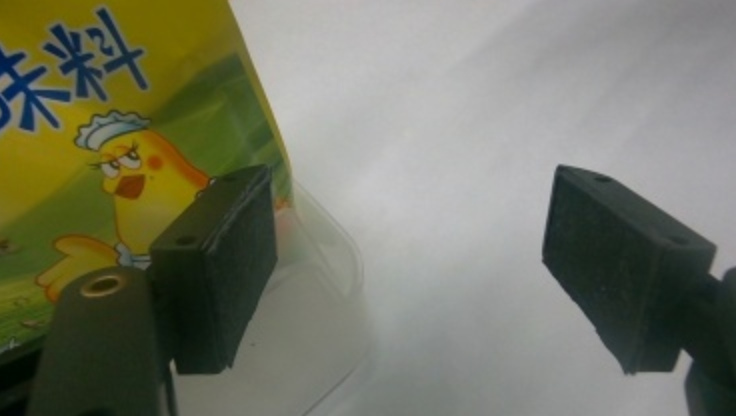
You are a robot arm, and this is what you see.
<question>distance camera point (x=549, y=21)</question>
<answer>30.6 centimeters</answer>
<question>Is the distance from the camera to point (x=433, y=171) greater than the distance to point (x=193, y=41)? Write 1 for yes and 0 for no.</question>
<answer>1</answer>
<question>Depth-wise, which is further back, point (x=53, y=193) or point (x=395, y=61)?</question>
<answer>point (x=395, y=61)</answer>
<question>Distance, point (x=549, y=21) to point (x=515, y=305)?</question>
<answer>22.8 centimeters</answer>
<question>Range to point (x=515, y=305)?</question>
<answer>17.7 centimeters</answer>
